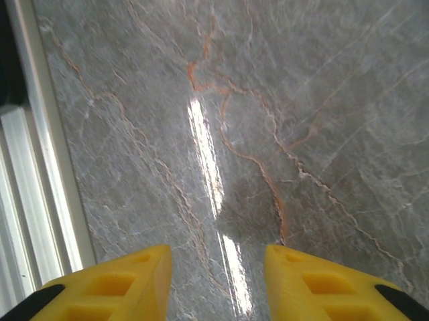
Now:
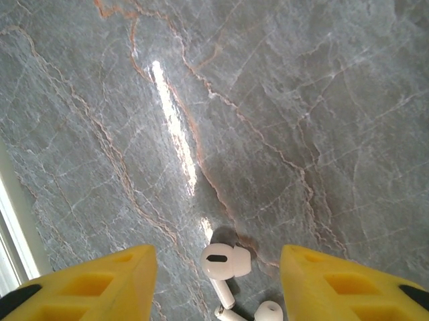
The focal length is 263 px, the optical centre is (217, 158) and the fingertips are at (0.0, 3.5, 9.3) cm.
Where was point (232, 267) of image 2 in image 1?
out of view
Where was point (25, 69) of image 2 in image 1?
[113, 131]
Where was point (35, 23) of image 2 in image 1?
[128, 92]
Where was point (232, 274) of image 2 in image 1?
out of view
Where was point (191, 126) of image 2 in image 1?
[277, 202]
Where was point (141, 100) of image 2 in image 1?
[226, 172]
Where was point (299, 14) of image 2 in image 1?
[404, 104]
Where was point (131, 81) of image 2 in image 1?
[217, 152]
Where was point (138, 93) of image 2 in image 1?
[223, 164]
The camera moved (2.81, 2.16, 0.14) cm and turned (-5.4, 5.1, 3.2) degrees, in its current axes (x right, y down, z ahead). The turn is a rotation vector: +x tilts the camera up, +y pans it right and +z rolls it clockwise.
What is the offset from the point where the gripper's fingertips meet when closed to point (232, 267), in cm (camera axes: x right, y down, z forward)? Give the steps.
Same point in image 1: out of view, so can't triangulate
Depth by eye ~ 11.3 cm
Right of the camera = (x - centre x) * depth / focal length = (232 - 217) * 11.3 / 263 = 0.6 cm
Down from the camera = (y - centre y) * depth / focal length = (267 - 158) * 11.3 / 263 = 4.7 cm
Offset = (right, down, depth) - fingertips = (0.6, 4.7, 11.3) - (0.0, 3.5, 9.3) = (0.6, 1.2, 2.0) cm
Is that point where the fingertips would close? no
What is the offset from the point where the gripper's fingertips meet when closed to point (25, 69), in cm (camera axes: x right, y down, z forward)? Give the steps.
Same point in image 1: (113, 131)
Lens distortion: small
Corrected for the turn = (113, 131) rotated by (5.4, -5.1, -3.2) degrees = (81, 111)
Parallax in x = 81 - 25 = 56 px
Pixels from centre = 81 - 217 = -136 px
Depth = (focal length * move right - pixels from centre * move ahead) / parallax = (263 * 2.81 - (-136) * 0.14) / 56 = (739.03 - (-19.04)) / 56 = 758.07 / 56 = 13.5 cm
Right of the camera = (x - centre x) * depth / focal length = (25 - 217) * 13.5 / 263 = -9.9 cm
Down from the camera = (y - centre y) * depth / focal length = (69 - 158) * 13.5 / 263 = -4.6 cm
Offset = (right, down, depth) - fingertips = (-9.9, -4.6, 13.5) - (0.0, 3.5, 9.3) = (-9.9, -8.1, 4.2) cm
Is that point where the fingertips would close? no
